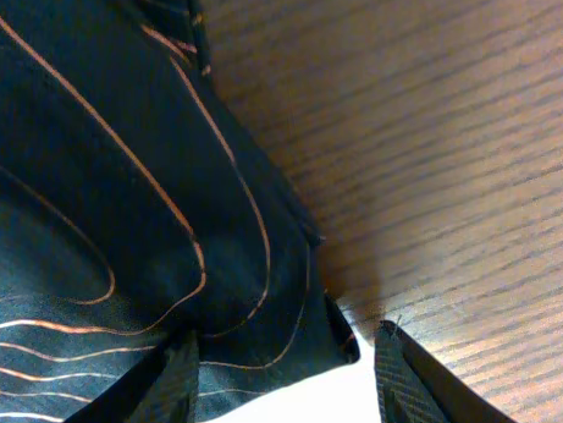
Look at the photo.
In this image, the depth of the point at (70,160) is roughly 79 mm.
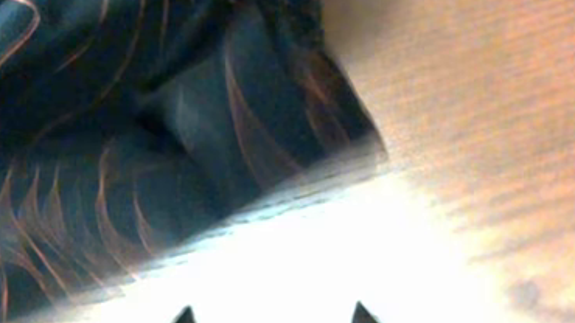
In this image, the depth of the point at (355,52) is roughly 200 mm.
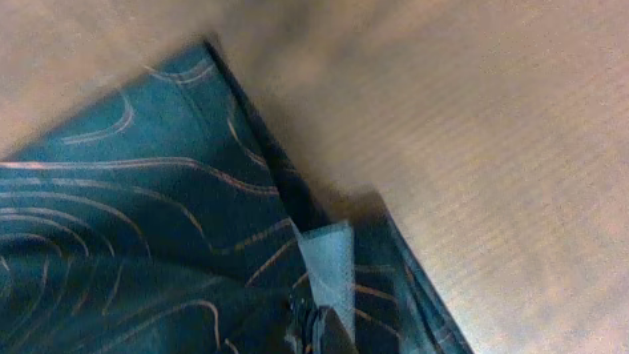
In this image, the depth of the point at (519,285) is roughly 197 mm.
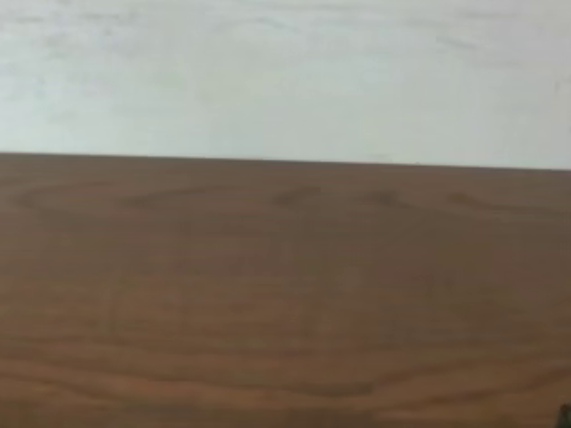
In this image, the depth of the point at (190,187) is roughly 556 mm.
